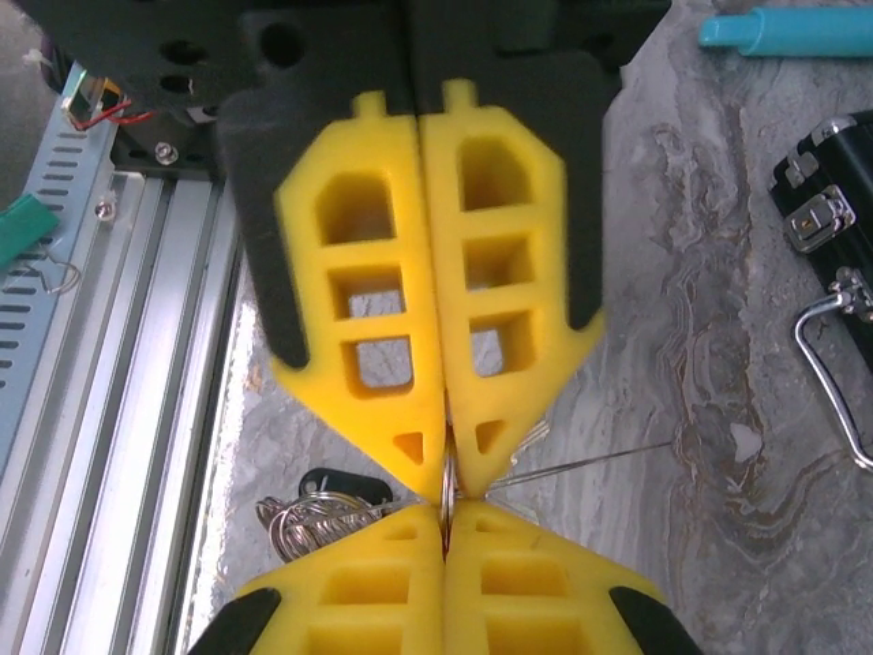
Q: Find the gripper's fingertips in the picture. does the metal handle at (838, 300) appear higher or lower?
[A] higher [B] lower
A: A
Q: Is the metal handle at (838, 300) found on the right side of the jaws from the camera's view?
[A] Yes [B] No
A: A
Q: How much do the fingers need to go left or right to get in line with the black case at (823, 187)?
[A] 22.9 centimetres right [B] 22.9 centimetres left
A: A
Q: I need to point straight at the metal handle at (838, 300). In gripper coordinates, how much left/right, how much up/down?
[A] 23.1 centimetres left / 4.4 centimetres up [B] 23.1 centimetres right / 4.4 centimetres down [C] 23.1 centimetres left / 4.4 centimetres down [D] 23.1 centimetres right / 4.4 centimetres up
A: B
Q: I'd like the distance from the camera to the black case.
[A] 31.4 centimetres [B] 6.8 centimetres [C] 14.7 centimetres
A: A
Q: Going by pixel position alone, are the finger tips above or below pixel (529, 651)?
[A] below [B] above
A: B
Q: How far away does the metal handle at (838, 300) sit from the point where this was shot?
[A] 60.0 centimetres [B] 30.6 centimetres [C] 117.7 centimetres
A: B
